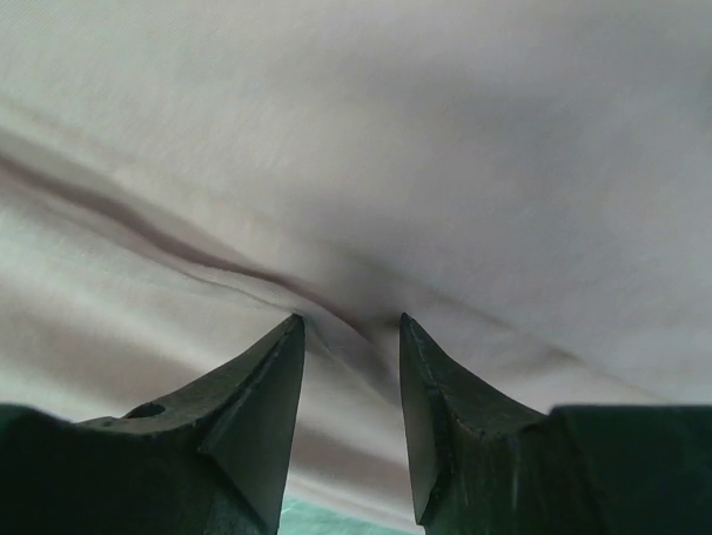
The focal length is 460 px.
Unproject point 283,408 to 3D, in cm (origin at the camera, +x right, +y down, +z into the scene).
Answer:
(-1.8, 3.5, 11.5)

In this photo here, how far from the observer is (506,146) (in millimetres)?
117

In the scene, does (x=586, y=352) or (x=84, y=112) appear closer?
(x=84, y=112)

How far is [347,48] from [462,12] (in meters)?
0.026

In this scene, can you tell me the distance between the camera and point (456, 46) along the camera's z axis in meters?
0.104

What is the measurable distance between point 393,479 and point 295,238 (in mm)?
125

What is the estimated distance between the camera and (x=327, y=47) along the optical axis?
0.343 feet

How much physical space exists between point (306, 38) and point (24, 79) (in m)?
0.066

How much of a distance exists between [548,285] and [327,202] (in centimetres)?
7.2

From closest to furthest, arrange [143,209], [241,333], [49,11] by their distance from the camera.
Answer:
[49,11] < [143,209] < [241,333]

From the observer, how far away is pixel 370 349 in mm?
157

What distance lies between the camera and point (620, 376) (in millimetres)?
164

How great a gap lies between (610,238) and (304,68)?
9.7 centimetres

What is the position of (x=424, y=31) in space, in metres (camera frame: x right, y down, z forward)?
(0.015, -0.053, 0.102)

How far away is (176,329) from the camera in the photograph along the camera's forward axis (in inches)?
5.98

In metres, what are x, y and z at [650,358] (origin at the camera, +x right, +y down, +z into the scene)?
(0.103, 0.032, 0.158)

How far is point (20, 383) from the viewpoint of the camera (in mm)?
157

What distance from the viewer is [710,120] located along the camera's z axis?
0.113m

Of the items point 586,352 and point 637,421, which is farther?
point 586,352

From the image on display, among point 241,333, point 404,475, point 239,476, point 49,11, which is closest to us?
point 239,476

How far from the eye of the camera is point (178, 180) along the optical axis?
0.407 ft

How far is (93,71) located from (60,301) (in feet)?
0.251

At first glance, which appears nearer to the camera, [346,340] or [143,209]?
[143,209]
